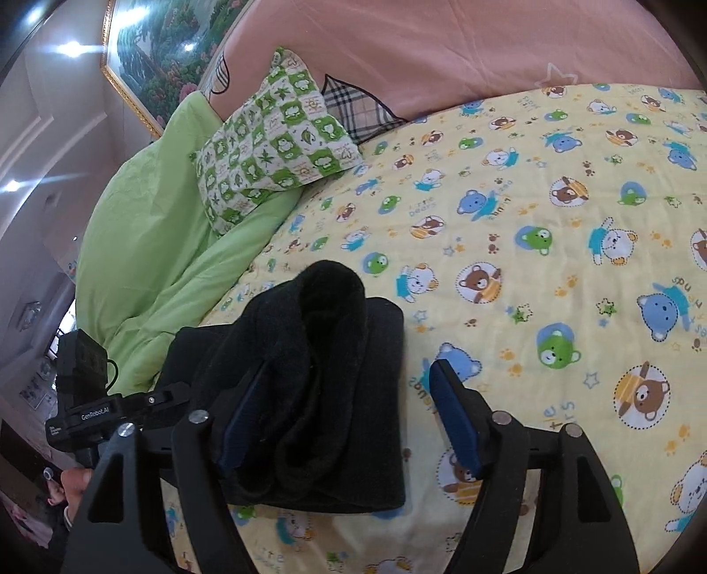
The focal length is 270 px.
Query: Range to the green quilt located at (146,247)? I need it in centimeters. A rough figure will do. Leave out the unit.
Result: 48
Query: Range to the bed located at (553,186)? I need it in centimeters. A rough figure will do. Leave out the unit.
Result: 15
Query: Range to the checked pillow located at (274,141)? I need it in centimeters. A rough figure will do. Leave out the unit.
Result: 36
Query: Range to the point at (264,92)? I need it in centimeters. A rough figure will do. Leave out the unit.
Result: 34
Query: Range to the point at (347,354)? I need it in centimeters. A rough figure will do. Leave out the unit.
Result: 11
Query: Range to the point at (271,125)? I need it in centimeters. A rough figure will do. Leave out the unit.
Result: 35
